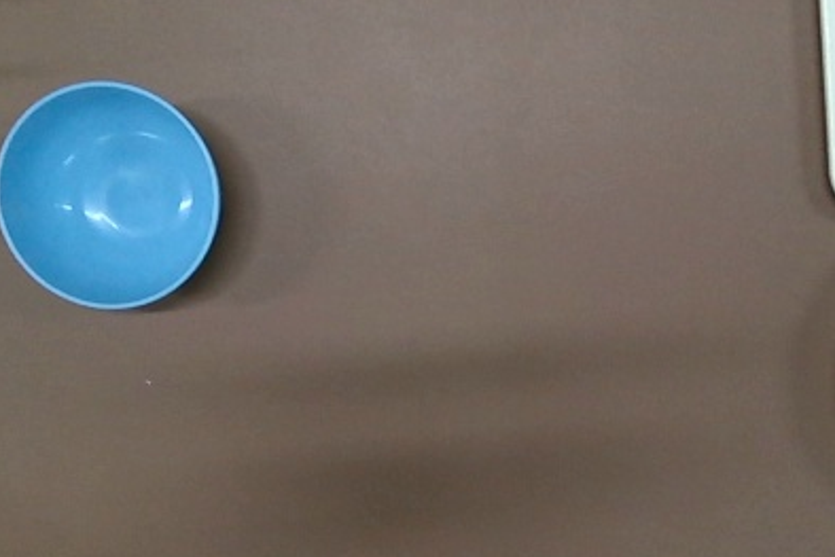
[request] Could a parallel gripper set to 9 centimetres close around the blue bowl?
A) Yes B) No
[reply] B) No
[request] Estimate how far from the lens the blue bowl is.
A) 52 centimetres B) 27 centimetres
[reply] A) 52 centimetres
